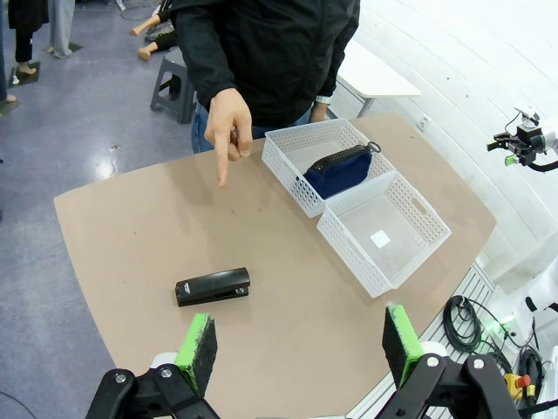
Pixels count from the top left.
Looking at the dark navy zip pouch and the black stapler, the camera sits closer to the black stapler.
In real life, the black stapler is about 0.12 m long.
